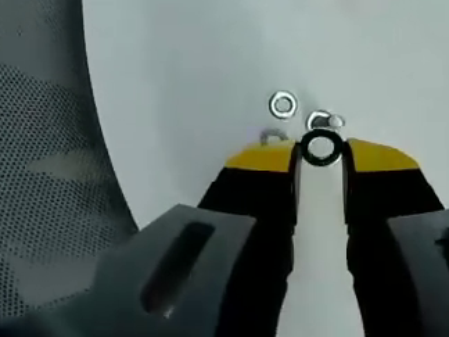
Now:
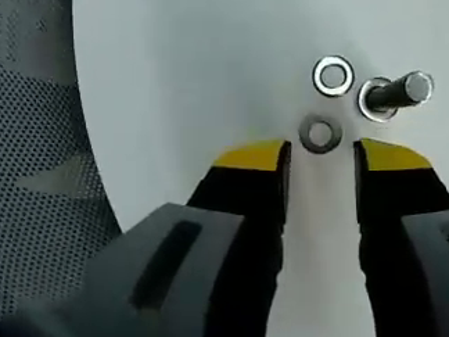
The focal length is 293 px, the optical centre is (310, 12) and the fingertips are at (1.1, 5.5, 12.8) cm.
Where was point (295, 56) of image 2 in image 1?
[257, 89]
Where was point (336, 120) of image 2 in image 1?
[285, 134]
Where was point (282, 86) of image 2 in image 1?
[248, 110]
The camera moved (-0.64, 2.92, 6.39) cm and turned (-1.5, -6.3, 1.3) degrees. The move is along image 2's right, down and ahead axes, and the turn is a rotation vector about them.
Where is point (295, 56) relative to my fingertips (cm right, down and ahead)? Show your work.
Same point in image 1: (257, 89)
Lens distortion: too large to triangulate
Depth by eye ≈ 13.8 cm
Right of the camera = (x - centre x) · depth / focal length = (295 - 310) · 13.8 / 293 = -0.7 cm
Down from the camera = (y - centre y) · depth / focal length = (56 - 12) · 13.8 / 293 = 2.1 cm
From the fingertips = (right, down, depth) - fingertips = (-0.7, 2.1, 13.8) - (1.1, 5.5, 12.8) = (-1.8, -3.4, 1.0) cm
If I closed now, would that point be between the fingertips? no
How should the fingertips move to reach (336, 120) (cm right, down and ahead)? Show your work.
Same point in image 1: (285, 134)
Lens distortion: too large to triangulate
Depth by eye ≈ 12.7 cm
Right of the camera ≈ 1.2 cm
Down from the camera ≈ 4.9 cm
From the fingertips = (right, down, depth) - fingertips = (1.2, 4.9, 12.7) - (1.1, 5.5, 12.8) = (0.1, -0.6, -0.1) cm
If I closed now, would that point be between the fingertips? yes
